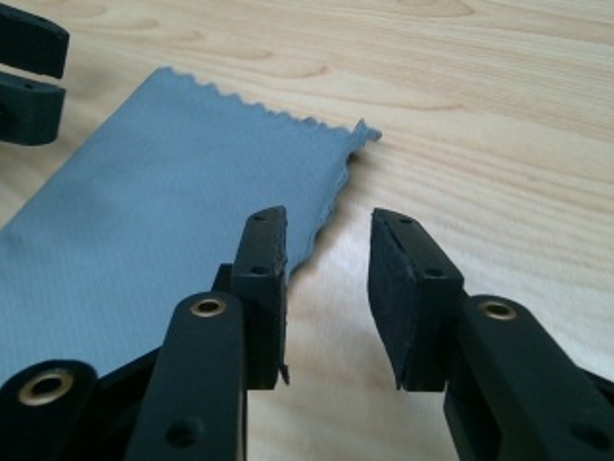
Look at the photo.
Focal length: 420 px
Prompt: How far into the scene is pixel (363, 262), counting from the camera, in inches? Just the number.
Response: 5.7

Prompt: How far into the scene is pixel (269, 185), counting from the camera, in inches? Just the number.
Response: 6.6

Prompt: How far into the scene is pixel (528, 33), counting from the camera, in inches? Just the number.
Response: 7.4

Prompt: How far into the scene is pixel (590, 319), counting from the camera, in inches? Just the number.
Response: 4.8

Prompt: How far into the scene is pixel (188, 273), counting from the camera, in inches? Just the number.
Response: 6.0

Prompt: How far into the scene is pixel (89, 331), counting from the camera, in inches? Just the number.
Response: 5.8

